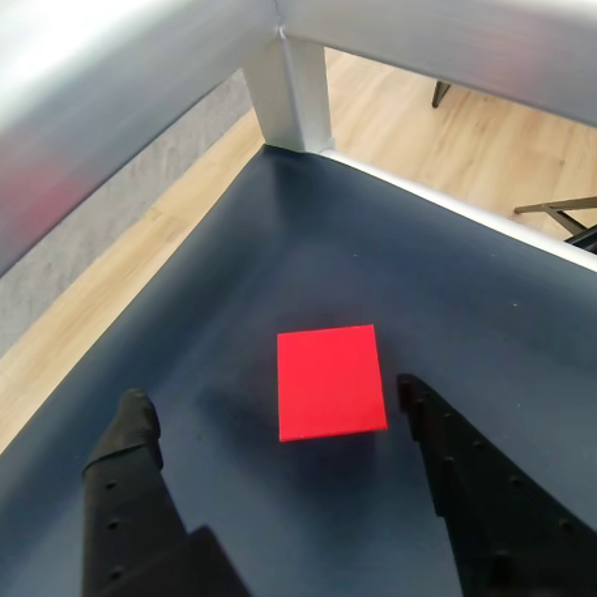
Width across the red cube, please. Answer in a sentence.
The width across the red cube works out to 3.0 cm.
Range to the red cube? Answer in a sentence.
The camera is separated from the red cube by 9.2 cm.
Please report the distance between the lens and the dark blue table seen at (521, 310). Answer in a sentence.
From the lens, the dark blue table is about 12.7 cm away.
